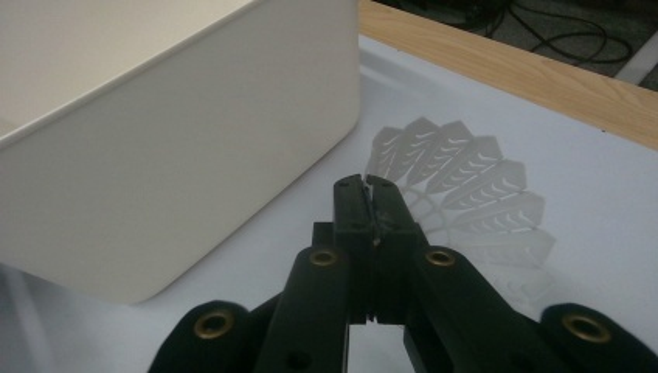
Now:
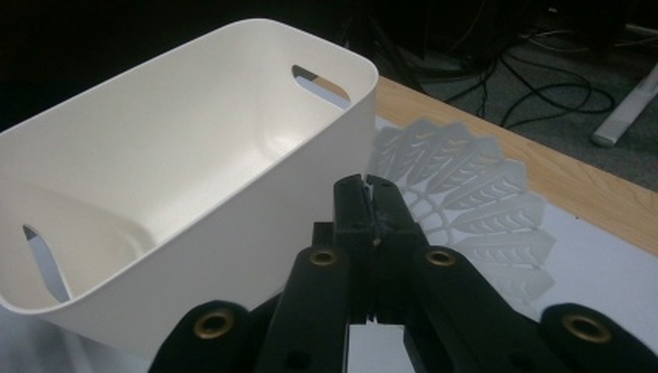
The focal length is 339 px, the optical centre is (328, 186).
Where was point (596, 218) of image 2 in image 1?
[625, 135]
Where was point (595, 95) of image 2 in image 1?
[610, 44]
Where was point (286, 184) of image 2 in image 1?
[238, 61]
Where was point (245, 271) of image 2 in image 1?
[199, 184]
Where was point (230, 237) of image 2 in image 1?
[165, 126]
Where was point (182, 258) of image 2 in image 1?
[94, 144]
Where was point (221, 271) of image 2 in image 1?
[161, 176]
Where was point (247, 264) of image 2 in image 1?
[199, 174]
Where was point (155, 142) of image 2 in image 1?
[104, 56]
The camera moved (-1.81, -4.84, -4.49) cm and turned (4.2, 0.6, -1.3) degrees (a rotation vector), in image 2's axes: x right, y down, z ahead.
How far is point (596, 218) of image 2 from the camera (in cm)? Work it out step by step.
Match in image 1: (625, 135)
Lens distortion: small
With the camera's turn undone = (625, 135) rotated by (-4.2, -0.6, 1.3) degrees = (617, 167)
Parallax in y = 167 - 218 = -51 px
Pixels from centre = 167 - 186 = -19 px
Depth = (focal length · move down - pixels from centre · move ahead) / parallax = (339 · (-4.84) - (-19) · (-4.49)) / (-51) = (-1640.76 - 85.31) / (-51) = -1726.07 / (-51) = 33.8 cm
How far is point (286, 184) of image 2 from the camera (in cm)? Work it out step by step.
Match in image 1: (238, 61)
Lens distortion: small
With the camera's turn undone = (238, 61) rotated by (-4.2, -0.6, 1.3) degrees = (239, 86)
Parallax in y = 86 - 184 = -98 px
Pixels from centre = 86 - 186 = -100 px
Depth = (focal length · move down - pixels from centre · move ahead) / parallax = (339 · (-4.84) - (-100) · (-4.49)) / (-98) = (-1640.76 - 449) / (-98) = -2089.76 / (-98) = 21.3 cm
